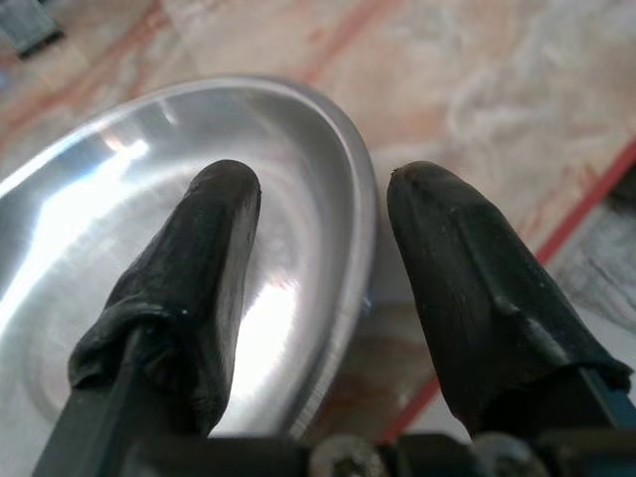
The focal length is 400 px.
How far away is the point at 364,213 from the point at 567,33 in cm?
14.7

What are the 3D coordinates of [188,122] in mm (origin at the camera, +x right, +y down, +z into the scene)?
(-59, -51, 185)

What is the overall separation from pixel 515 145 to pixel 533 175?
0.055ft

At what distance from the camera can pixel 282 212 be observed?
15.7 centimetres

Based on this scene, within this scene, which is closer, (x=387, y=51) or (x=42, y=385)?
(x=42, y=385)

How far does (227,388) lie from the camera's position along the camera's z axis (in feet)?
0.221

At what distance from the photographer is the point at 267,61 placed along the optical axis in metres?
0.268

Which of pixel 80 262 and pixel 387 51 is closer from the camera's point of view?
pixel 80 262

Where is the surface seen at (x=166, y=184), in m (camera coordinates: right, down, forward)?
(-0.070, -0.023, 0.188)

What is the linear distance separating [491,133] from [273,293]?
10.5 cm

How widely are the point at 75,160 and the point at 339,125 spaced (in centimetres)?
13.8

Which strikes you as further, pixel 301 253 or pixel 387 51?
pixel 387 51

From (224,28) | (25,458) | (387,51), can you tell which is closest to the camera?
(25,458)

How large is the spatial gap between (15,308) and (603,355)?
20.9 centimetres

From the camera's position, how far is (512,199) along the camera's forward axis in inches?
5.42

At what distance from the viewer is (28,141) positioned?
316 mm

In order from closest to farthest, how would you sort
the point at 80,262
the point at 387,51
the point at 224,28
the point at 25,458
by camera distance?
the point at 25,458 < the point at 80,262 < the point at 387,51 < the point at 224,28

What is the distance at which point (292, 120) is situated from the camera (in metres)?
0.155

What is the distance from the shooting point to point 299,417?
0.084 meters

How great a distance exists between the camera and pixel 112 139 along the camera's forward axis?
0.633ft

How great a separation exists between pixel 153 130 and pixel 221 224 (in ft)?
0.474

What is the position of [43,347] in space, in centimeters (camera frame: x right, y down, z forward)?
(-10.9, 4.5, 16.1)

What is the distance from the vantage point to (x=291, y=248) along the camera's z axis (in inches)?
5.72
